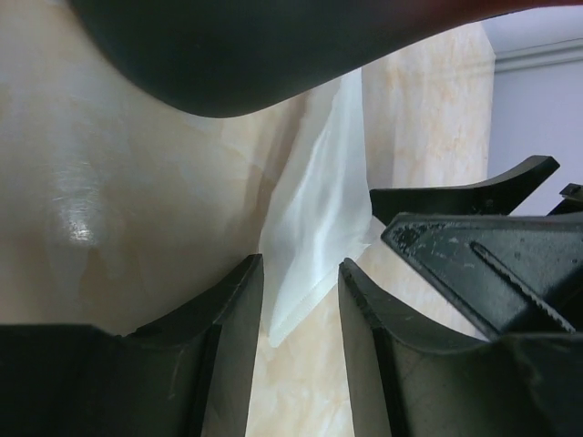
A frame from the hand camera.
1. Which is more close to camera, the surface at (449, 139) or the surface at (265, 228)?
The surface at (265, 228).
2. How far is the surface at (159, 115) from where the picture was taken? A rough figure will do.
4 in.
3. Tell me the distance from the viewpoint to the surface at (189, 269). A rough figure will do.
5 in.
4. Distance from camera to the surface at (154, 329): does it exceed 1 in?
Yes.
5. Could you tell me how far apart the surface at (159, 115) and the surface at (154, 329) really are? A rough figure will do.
3 in.
